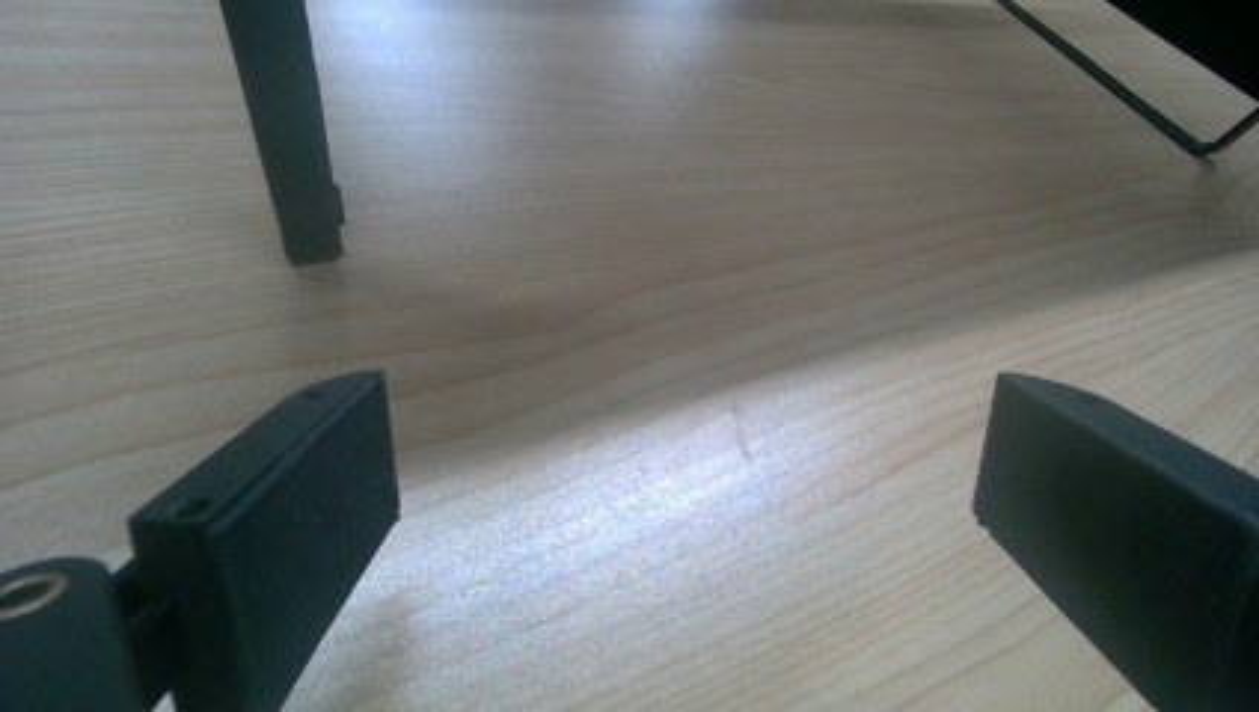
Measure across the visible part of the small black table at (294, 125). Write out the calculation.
Actual size ~ 1.2 cm
Opposite edges: (256, 135), (322, 119)
Size in pixels = sqrt((322 - 256)**2 + (135 - 119)**2) = 68 px
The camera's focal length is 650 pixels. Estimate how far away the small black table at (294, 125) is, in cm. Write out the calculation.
Depth = focal length * actual size / size in pixels = 650 * 1.2 / 68 = 11.5 cm
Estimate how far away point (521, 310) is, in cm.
15.9
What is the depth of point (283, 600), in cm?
6.8
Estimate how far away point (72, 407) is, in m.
0.118
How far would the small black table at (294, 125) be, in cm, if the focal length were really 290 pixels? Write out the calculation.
Depth = focal length * actual size / size in pixels = 290 * 1.2 / 68 = 5.1 cm
